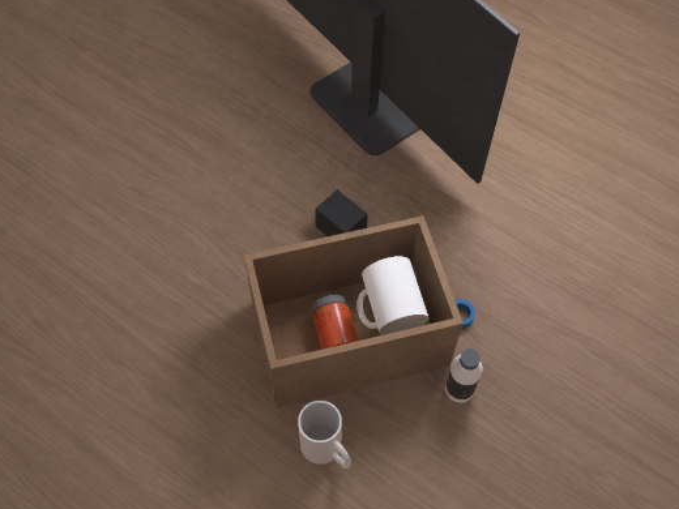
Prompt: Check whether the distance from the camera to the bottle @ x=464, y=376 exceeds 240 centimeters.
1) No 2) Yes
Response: 1

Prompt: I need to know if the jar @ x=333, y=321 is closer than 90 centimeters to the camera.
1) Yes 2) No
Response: 2

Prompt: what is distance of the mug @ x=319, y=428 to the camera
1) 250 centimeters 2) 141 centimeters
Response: 2

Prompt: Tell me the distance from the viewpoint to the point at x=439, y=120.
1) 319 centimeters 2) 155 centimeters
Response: 2

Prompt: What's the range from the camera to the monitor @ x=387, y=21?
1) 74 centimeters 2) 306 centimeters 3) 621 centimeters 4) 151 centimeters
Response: 4

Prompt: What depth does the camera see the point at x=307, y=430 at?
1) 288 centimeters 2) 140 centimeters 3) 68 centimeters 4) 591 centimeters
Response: 2

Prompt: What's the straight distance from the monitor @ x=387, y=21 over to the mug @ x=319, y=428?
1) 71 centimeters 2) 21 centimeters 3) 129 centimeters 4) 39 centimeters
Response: 1

